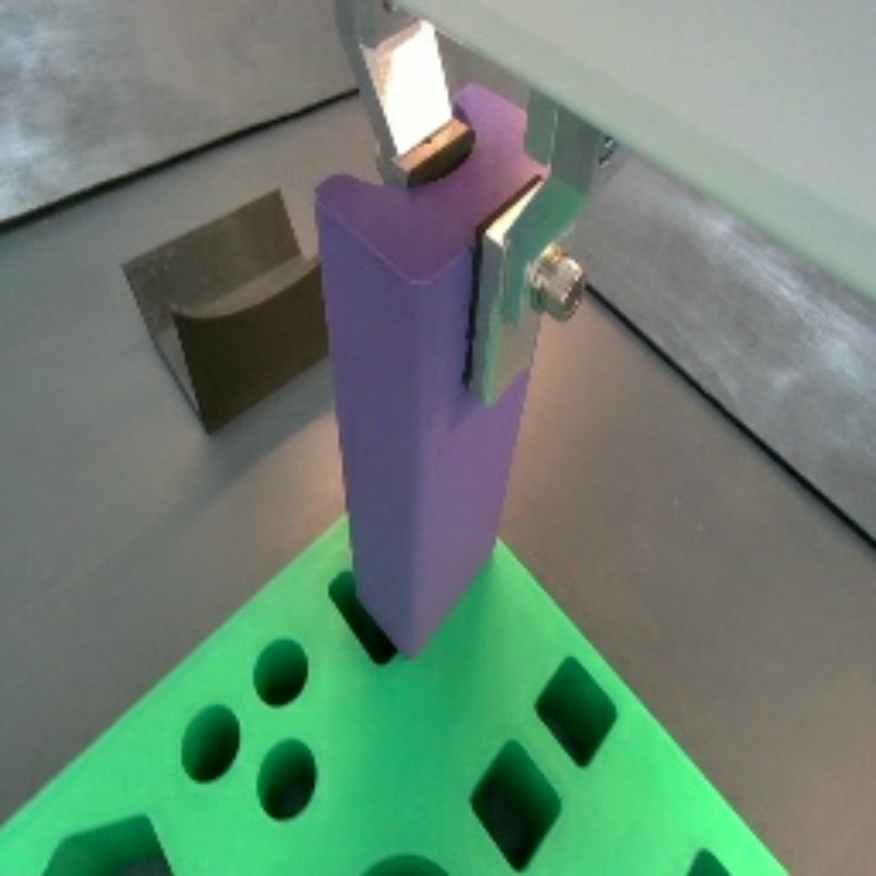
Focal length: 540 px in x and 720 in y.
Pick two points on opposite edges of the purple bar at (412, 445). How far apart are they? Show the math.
Real size ≈ 14.3 cm
Edges: (400, 648), (429, 187)
Apparent size = sqrt((429 - 400)^2 + (648 - 187)^2) = 462 px
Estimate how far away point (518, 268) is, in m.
0.12
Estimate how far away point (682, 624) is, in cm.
29.6
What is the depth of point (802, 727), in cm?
27.3
